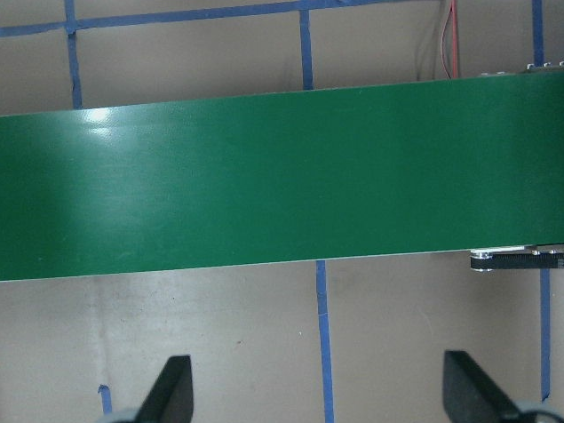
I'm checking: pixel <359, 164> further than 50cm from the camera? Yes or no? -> No
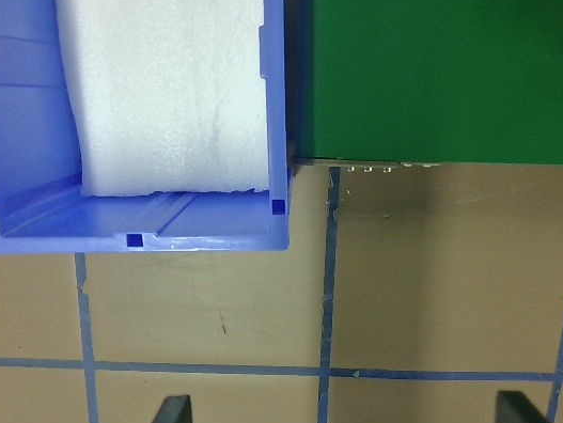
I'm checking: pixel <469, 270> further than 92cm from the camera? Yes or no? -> No
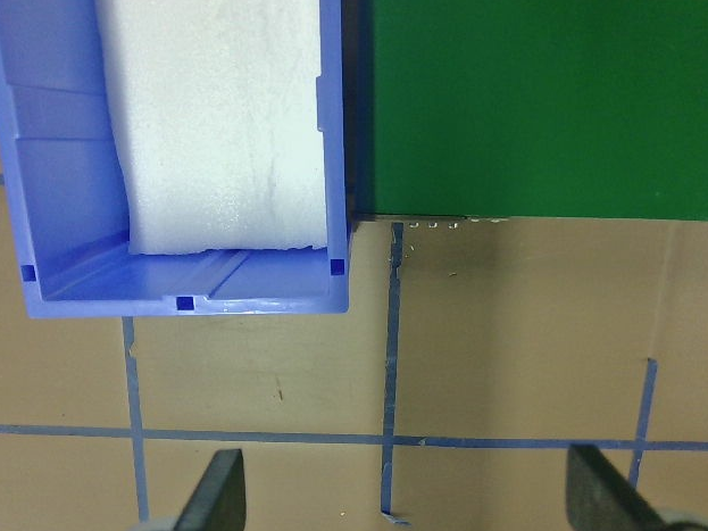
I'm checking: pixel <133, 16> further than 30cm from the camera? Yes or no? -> Yes
